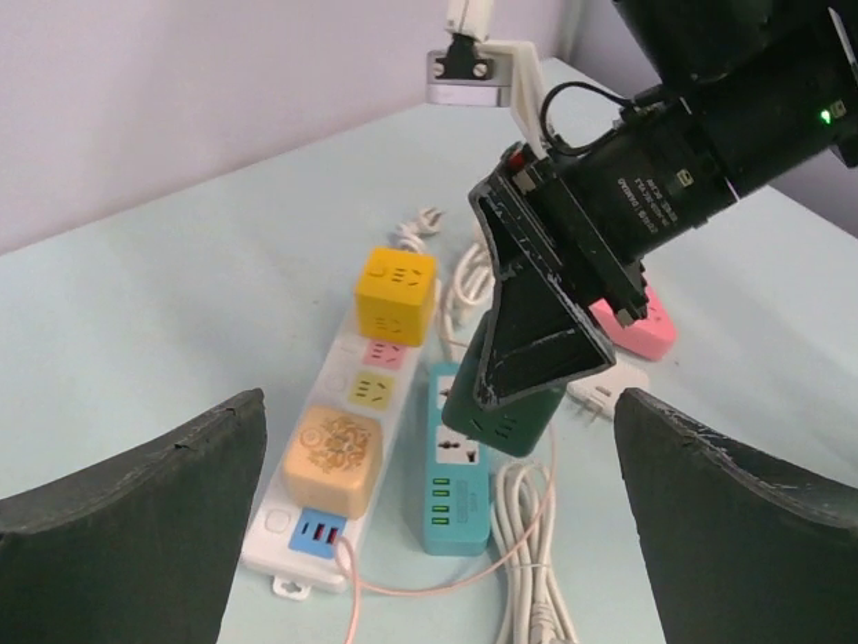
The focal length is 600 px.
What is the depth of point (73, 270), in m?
0.606
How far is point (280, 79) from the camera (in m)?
0.696
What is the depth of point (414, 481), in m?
0.484
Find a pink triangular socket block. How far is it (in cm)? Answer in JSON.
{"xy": [646, 338], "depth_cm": 55.7}
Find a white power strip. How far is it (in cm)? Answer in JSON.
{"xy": [366, 364], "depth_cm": 51.8}
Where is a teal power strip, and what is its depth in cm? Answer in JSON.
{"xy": [455, 530], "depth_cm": 43.1}
